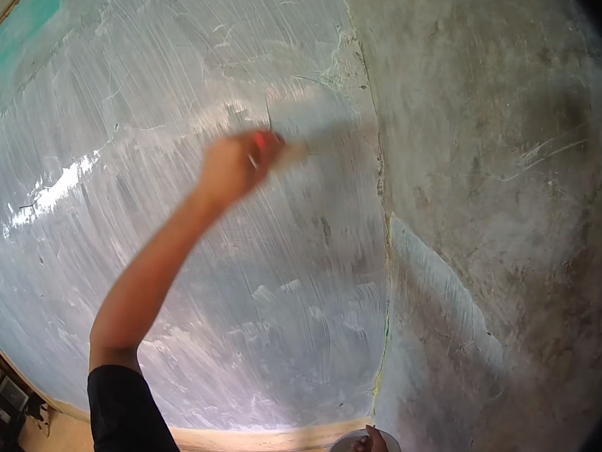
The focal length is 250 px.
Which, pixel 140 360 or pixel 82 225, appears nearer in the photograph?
pixel 82 225

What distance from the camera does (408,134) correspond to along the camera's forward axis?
344 millimetres

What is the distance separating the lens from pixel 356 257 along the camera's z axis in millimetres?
530

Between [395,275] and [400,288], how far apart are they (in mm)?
34

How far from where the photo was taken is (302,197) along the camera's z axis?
468mm

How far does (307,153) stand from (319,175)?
4.7 cm

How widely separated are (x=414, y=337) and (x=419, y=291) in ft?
0.411

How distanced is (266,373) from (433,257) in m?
0.606

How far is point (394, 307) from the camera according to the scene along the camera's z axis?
567 millimetres

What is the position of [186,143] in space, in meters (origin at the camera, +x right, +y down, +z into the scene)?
(-0.203, -0.150, 0.395)

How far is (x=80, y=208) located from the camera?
0.401 meters

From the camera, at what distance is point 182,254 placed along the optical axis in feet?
0.898

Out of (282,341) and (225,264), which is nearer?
(225,264)

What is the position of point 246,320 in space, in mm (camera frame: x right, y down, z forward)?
(-131, 236, 573)

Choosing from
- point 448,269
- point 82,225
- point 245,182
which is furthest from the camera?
point 82,225

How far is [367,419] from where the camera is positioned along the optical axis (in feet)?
3.028

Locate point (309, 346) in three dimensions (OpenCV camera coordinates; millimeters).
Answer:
(31, 336, 634)

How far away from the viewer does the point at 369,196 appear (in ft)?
1.579

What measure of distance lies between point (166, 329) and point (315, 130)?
2.025 feet

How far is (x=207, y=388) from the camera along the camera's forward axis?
26.96 inches

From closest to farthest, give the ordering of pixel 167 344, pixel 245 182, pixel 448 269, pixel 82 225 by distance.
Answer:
1. pixel 245 182
2. pixel 448 269
3. pixel 82 225
4. pixel 167 344

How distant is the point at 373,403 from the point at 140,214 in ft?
3.670

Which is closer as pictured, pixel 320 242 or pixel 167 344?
pixel 320 242
